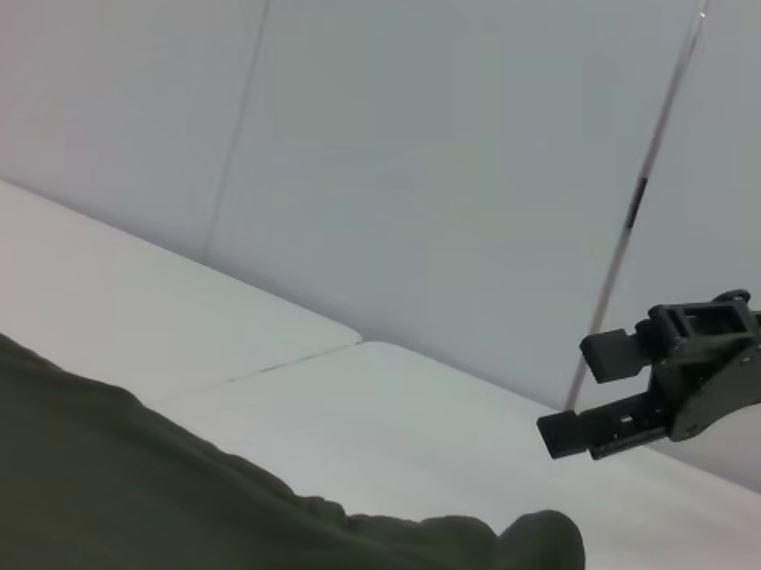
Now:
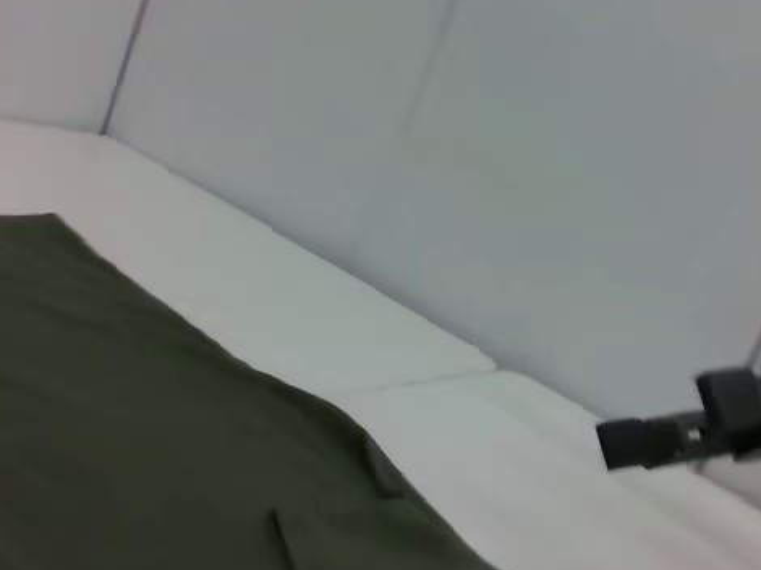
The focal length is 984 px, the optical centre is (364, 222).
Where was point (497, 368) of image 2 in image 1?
[363, 339]
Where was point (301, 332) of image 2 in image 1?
[150, 333]
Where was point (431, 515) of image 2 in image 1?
[289, 507]
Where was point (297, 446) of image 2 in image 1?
[141, 456]
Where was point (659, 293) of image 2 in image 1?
[512, 243]
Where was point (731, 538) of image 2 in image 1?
[603, 475]
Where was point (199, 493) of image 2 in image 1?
[26, 527]
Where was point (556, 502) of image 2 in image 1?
[425, 469]
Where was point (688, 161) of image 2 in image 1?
[524, 107]
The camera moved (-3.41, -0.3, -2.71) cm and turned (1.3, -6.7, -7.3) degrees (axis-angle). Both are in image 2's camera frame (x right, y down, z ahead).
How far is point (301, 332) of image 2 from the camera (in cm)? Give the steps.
Match in image 1: (150, 333)
Lens distortion: small
Corrected for the turn = (150, 333) rotated by (-1.3, 6.7, 7.3) degrees = (254, 333)
Disparity in x = 254 - 301 = -47 px
Pixels from centre = 254 - 364 = -110 px
Depth = (focal length × move right - pixels from centre × move ahead) / disparity = (984 × (-3.41) - (-110) × (-2.71)) / (-47) = (-3355.44 - 298.1) / (-47) = -3653.54 / (-47) = 77.7 cm
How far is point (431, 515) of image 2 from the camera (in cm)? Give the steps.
Match in image 1: (289, 507)
Lens distortion: small
Corrected for the turn = (289, 507) rotated by (-1.3, 6.7, 7.3) degrees = (367, 525)
Disparity in x = 367 - 431 = -64 px
Pixels from centre = 367 - 364 = 3 px
Depth = (focal length × move right - pixels from centre × move ahead) / disparity = (984 × (-3.41) - 3 × (-2.71)) / (-64) = (-3355.44 - (-8.13)) / (-64) = -3347.31 / (-64) = 52.3 cm
